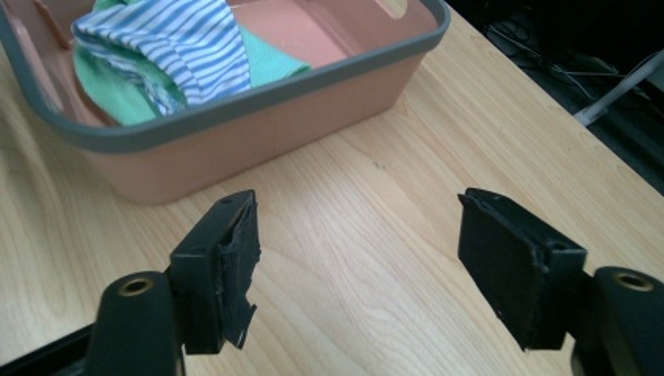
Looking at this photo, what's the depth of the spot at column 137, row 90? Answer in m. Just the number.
0.256
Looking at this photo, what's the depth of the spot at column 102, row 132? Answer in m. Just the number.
0.150
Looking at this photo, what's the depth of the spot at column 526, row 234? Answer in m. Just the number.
0.071
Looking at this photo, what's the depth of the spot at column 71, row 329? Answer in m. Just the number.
0.185
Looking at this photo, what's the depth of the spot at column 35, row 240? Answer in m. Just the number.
0.204
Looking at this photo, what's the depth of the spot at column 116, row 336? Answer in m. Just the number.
0.052
